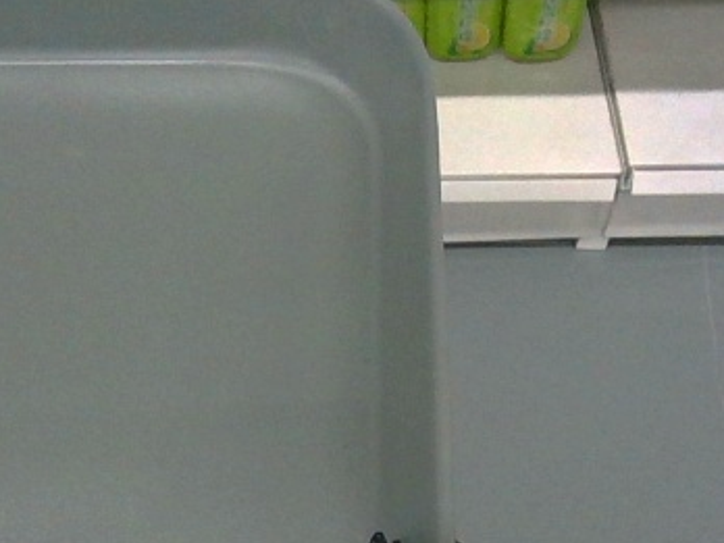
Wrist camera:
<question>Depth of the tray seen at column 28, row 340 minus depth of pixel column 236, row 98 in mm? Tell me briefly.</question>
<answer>Looks like -32mm.</answer>
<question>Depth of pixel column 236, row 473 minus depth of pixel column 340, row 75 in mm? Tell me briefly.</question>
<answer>Looks like -42mm.</answer>
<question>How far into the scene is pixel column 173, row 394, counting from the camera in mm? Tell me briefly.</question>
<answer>114mm or so.</answer>
